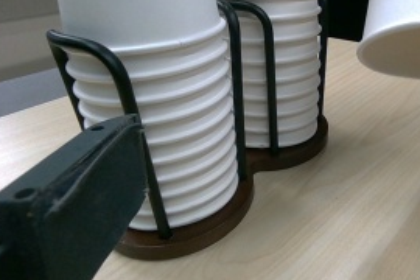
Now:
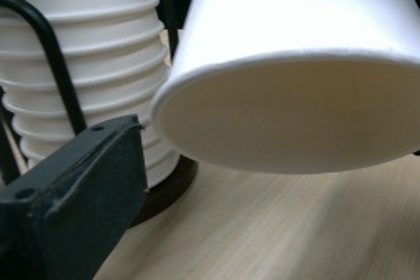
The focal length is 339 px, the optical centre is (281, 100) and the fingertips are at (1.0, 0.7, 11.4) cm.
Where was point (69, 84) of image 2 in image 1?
[272, 62]
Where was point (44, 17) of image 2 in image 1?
[268, 17]
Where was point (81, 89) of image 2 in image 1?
[278, 65]
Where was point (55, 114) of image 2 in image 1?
[260, 81]
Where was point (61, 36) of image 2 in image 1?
[274, 30]
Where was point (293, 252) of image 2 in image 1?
[411, 196]
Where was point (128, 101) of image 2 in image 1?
[297, 78]
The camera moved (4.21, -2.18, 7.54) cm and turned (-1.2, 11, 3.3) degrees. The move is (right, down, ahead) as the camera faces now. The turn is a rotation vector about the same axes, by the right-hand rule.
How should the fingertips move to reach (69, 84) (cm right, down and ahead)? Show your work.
In image 1: (272, 62)
Lens distortion: small
Corrected for the turn = (272, 62) rotated by (1.2, -11, -3.3) degrees = (203, 56)
Shift in x = 203 - 69 = 134 px
Pixels from centre = 203 - 281 = -78 px
Depth = (focal length * move right - pixels from centre * move ahead) / shift = (339 * 4.21 - (-78) * 7.54) / 134 = (1427.19 - (-588.12)) / 134 = 2015.31 / 134 = 15.0 cm
Right of the camera ~ -9.5 cm
Down from the camera ~ -0.7 cm
Offset = (right, down, depth) - fingertips = (-9.5, -0.7, 15.0) - (1.0, 0.7, 11.4) = (-10.5, -1.4, 3.6) cm
Between the fingers? no
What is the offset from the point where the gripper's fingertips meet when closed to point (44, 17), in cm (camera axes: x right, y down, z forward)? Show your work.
In image 1: (268, 17)
Lens distortion: small
Corrected for the turn = (268, 17) rotated by (1.2, -11, -3.3) degrees = (196, 10)
Shift in x = 196 - 44 = 152 px
Pixels from centre = 196 - 281 = -85 px
Depth = (focal length * move right - pixels from centre * move ahead) / shift = (339 * 4.21 - (-85) * 7.54) / 152 = (1427.19 - (-640.9)) / 152 = 2068.09 / 152 = 13.6 cm
Right of the camera = (x - centre x) * depth / focal length = (44 - 281) * 13.6 / 339 = -9.5 cm
Down from the camera = (y - centre y) * depth / focal length = (17 - 100) * 13.6 / 339 = -3.3 cm
Offset = (right, down, depth) - fingertips = (-9.5, -3.3, 13.6) - (1.0, 0.7, 11.4) = (-10.5, -4.0, 2.2) cm
Between the fingers? no
